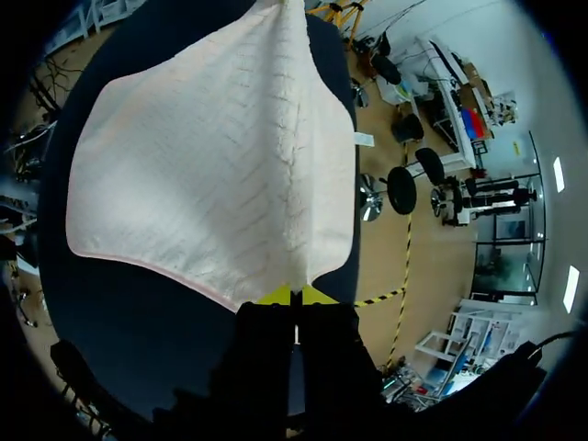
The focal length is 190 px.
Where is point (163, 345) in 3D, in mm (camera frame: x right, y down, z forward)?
(-221, 210, 205)

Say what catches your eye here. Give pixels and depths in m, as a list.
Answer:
- towel (221, 156): 0.207 m

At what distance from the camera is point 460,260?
8.015ft

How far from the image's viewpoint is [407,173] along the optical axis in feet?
3.699

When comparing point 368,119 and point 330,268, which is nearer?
point 330,268

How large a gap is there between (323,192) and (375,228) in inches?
49.31

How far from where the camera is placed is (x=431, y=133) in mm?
2116

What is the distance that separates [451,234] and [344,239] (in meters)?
2.905

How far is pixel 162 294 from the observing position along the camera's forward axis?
0.719ft

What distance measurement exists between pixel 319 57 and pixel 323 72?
60 mm

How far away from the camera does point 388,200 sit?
1.550 m

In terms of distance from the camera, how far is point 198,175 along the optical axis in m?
0.201

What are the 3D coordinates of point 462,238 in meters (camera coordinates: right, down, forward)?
(2.914, 0.369, 2.505)

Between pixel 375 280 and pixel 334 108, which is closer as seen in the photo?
pixel 334 108

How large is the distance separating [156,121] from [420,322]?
2.725m

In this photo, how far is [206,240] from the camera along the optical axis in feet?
0.684

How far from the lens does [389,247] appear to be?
1.521 m

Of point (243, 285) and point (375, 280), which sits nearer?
point (243, 285)
